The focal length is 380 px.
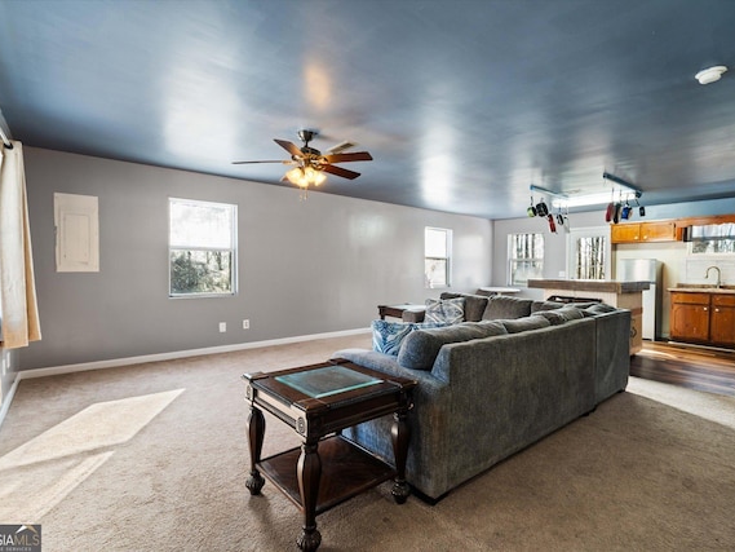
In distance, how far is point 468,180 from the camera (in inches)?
205

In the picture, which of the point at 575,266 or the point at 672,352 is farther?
the point at 575,266

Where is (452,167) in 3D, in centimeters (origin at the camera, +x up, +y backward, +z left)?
(129, -455, -102)

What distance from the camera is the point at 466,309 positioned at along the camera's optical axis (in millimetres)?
4552

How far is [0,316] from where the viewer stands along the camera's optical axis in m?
2.86

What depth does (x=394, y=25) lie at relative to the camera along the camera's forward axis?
1904 millimetres

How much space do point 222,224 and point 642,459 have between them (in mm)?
5112

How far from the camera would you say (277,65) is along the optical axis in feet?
7.58

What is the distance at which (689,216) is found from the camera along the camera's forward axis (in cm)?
629

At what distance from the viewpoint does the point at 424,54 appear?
217cm

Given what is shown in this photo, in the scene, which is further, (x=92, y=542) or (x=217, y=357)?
(x=217, y=357)

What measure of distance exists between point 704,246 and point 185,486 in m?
7.72

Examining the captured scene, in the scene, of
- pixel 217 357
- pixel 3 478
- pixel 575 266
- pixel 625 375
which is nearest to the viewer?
pixel 3 478

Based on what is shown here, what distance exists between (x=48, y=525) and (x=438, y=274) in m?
7.18

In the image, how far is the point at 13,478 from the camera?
86.2 inches

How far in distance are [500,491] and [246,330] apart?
13.8ft

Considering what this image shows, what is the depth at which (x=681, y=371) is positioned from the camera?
4413mm

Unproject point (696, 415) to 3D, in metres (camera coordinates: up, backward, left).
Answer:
(-1.15, -3.12, -2.71)

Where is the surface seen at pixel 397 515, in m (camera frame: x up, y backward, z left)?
(-1.16, -1.85, -0.14)

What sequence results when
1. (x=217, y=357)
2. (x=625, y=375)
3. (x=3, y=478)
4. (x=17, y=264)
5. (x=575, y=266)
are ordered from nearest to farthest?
1. (x=3, y=478)
2. (x=17, y=264)
3. (x=625, y=375)
4. (x=217, y=357)
5. (x=575, y=266)

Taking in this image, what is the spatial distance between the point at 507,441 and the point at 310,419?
1384 mm

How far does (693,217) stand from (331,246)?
5910mm

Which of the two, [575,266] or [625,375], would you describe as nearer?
[625,375]
